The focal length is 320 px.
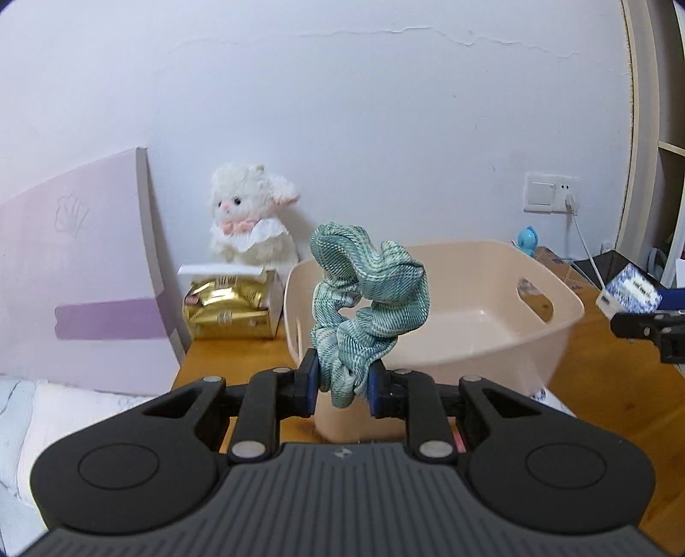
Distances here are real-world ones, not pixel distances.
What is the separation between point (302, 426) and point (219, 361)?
16.2cm

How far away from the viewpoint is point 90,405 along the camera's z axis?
590 mm

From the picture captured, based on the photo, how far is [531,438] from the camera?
56 mm

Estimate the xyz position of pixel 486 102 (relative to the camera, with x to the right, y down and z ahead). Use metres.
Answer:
(0.286, -0.354, 0.526)

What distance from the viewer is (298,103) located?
0.51 metres

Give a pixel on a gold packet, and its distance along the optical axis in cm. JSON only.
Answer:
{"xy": [227, 313], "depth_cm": 43.2}

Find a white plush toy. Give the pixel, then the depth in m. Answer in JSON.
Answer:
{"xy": [253, 214], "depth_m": 0.496}

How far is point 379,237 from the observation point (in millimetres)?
652

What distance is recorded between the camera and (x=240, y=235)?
496 mm

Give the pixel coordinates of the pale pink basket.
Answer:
(492, 343)

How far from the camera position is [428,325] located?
444 mm

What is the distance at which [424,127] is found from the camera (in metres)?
0.55

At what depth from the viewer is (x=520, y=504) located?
3.9 centimetres

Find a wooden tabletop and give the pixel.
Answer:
(621, 386)

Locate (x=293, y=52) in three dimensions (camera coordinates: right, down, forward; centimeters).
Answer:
(-9.0, -40.7, 46.5)

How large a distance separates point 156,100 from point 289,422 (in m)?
0.61

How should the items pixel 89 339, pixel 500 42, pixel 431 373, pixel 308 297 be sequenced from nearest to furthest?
pixel 431 373
pixel 308 297
pixel 500 42
pixel 89 339

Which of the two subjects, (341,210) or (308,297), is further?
(341,210)

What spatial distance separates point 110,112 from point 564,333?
0.83 m

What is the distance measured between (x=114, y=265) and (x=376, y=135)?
1.905 ft

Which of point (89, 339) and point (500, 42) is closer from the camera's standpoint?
point (500, 42)

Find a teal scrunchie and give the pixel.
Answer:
(364,300)
